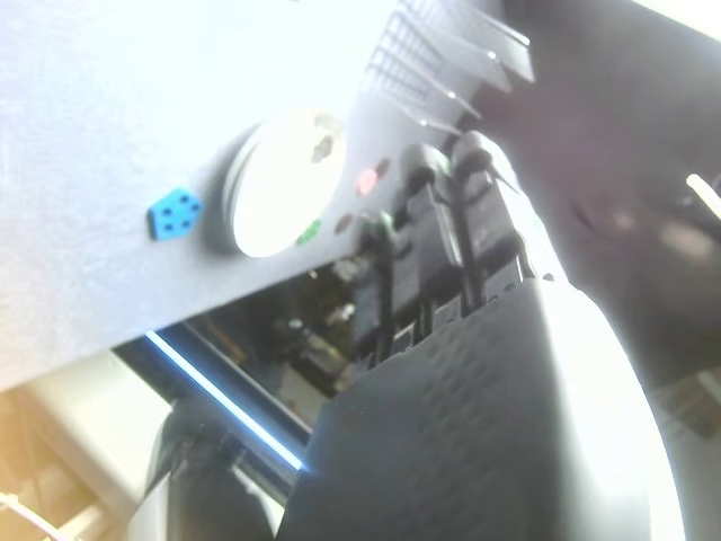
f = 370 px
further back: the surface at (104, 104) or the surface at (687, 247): The surface at (687, 247).
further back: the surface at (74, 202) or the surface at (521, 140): The surface at (521, 140).
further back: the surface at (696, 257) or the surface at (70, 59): The surface at (696, 257).
